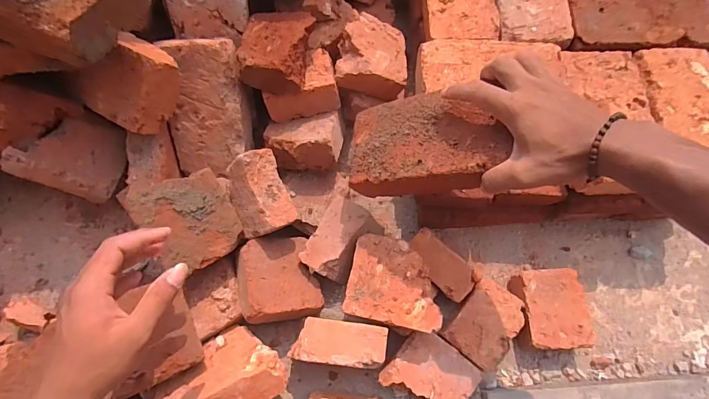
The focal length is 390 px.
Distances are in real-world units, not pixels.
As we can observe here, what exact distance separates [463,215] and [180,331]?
1.299 ft

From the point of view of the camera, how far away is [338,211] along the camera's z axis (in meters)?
0.52

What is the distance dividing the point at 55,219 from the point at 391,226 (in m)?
0.51

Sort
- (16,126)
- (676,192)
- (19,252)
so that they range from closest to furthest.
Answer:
(676,192), (16,126), (19,252)

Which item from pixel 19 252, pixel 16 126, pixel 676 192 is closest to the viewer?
pixel 676 192

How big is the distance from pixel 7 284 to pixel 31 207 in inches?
4.54

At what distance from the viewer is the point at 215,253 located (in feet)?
1.60

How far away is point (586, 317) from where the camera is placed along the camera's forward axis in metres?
0.51

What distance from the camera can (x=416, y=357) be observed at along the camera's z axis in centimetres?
49.6

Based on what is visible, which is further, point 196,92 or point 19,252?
point 19,252

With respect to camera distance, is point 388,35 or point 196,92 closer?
point 196,92

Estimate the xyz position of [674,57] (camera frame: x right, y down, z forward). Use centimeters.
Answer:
(43.4, -19.2, 52.0)

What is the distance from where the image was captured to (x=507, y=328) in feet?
1.66

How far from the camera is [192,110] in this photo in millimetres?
540

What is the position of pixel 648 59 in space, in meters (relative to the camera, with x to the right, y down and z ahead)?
(0.402, -0.191, 0.524)

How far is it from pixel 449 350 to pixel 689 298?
383 mm

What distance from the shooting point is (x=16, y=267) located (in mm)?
586

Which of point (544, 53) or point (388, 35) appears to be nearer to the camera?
point (544, 53)

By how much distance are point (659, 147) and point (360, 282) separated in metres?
0.33

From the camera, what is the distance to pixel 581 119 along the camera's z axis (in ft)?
1.04

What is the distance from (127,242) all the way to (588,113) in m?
0.40

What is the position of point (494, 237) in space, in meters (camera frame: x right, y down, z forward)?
(0.219, 0.059, 0.603)

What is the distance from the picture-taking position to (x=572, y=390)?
48.9cm
